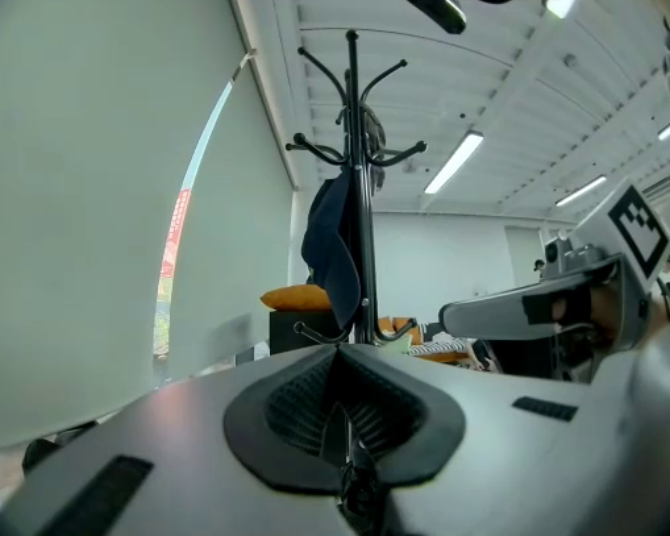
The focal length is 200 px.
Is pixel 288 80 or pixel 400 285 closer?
pixel 288 80

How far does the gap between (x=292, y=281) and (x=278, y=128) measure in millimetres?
1569

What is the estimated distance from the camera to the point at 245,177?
108.3 centimetres

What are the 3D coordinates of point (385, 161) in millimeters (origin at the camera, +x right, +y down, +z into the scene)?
(94, -199, 333)

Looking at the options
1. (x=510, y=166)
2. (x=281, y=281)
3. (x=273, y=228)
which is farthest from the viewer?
(x=510, y=166)

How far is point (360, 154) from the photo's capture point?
0.341m

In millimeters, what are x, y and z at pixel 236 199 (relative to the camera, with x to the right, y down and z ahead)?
(-552, -376, 997)

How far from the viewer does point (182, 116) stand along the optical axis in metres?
0.494

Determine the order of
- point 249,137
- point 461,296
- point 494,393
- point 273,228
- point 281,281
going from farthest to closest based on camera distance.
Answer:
point 461,296, point 281,281, point 273,228, point 249,137, point 494,393

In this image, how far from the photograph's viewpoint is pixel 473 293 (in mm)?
3220

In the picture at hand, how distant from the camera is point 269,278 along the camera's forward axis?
5.185 feet

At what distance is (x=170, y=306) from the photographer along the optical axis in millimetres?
554

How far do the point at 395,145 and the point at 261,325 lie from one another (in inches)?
93.76

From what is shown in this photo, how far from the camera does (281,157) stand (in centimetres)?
180.1

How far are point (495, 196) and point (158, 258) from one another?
457.7 cm

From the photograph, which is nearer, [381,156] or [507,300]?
[507,300]

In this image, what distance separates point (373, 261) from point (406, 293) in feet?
10.383

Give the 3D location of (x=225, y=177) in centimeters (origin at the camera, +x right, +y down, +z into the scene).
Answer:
(-55.3, -45.0, 86.3)

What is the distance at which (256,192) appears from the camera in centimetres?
126.0

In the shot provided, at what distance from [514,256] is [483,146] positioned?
8.873 feet

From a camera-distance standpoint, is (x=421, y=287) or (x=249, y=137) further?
(x=421, y=287)

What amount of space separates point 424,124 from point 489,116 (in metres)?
0.757

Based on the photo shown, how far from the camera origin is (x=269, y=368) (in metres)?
0.089
